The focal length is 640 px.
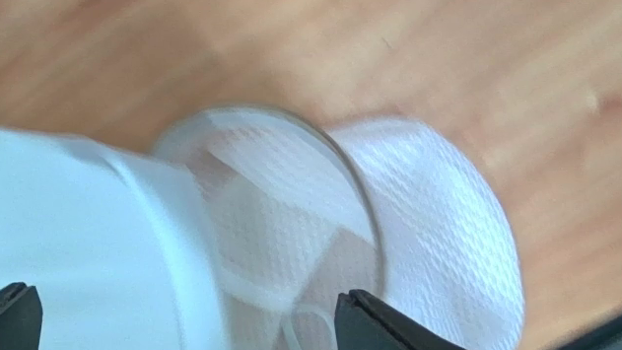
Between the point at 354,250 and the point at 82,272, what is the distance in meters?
0.14

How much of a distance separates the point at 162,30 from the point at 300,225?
0.365ft

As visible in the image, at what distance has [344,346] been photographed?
141 mm

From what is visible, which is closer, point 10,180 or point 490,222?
point 10,180

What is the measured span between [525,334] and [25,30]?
279mm

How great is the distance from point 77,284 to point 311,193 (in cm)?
12.7

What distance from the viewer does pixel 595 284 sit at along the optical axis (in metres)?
0.32

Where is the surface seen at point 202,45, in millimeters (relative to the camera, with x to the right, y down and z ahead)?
(-51, -60, 296)

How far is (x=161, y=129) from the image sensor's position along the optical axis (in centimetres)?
29.9

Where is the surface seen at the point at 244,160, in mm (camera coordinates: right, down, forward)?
(-32, -7, 301)

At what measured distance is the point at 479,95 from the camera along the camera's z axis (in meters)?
0.30

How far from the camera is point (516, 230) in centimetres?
31.3

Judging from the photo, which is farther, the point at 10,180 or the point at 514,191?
the point at 514,191

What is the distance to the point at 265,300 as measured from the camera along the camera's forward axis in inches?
11.52

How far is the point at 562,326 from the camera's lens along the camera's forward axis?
0.32 m

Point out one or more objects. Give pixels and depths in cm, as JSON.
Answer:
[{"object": "bag", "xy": [394, 259], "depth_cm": 30.7}]

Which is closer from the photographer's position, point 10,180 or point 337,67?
point 10,180

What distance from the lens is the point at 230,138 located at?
30.1 centimetres
